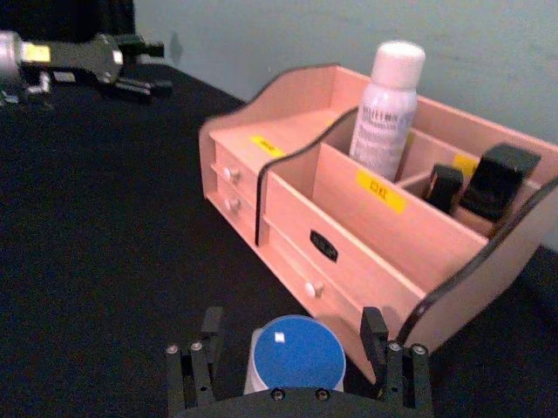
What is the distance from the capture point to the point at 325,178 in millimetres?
319

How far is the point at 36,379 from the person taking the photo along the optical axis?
0.761 ft

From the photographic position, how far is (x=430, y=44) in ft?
1.303

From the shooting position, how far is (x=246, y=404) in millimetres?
100

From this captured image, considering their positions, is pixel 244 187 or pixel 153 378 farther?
pixel 244 187

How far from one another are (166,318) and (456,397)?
0.223m

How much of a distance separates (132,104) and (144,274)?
1.483 ft

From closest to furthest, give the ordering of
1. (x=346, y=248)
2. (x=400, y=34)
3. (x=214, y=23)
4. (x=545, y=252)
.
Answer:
(x=346, y=248) → (x=545, y=252) → (x=400, y=34) → (x=214, y=23)

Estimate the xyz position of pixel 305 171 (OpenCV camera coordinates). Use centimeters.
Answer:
(2.7, -3.5, 32.1)

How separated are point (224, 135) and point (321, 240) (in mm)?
174

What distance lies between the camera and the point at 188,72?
829 mm

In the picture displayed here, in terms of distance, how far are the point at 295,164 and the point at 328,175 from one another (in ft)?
0.109

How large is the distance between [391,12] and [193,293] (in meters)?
0.398

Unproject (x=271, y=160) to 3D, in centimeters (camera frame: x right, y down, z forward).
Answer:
(-0.5, -4.6, 32.5)

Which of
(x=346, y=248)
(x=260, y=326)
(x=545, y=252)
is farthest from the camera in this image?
(x=545, y=252)

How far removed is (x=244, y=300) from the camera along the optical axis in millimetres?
297

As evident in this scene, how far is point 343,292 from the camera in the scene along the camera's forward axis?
0.249m

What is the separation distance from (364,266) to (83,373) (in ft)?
0.682

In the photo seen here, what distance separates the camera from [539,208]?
0.212 meters

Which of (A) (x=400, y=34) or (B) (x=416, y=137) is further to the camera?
(A) (x=400, y=34)

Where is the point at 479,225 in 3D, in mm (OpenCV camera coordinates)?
(138, 11, 231)

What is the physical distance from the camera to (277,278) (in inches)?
12.60

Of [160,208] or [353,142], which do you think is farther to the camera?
[160,208]
